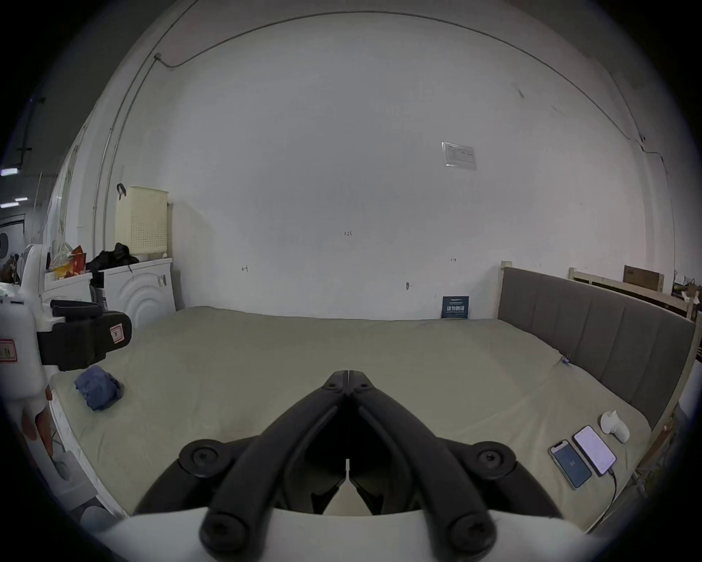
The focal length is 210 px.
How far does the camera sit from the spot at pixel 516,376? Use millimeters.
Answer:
473
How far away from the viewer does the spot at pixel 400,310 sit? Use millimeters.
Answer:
1148
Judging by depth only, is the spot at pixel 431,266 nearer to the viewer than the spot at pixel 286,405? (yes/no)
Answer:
no
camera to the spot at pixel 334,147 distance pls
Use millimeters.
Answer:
1021
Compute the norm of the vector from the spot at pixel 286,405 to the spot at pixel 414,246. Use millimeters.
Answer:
960
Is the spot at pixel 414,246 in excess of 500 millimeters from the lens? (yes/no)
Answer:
yes
